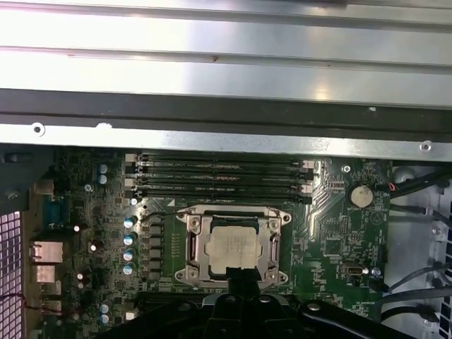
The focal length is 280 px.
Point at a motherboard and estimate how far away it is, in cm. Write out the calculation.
Location: (148, 227)
Edges: (34, 242), (384, 254)
Apparent size = √((384 − 34)² + (254 − 242)²) = 350 px
True size ≈ 30.4 cm
Depth = focal length × true size ÷ apparent size = 280 × 30.4 ÷ 350 = 24.3 cm
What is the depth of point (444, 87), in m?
0.272
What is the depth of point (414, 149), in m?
0.102
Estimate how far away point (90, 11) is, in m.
0.257
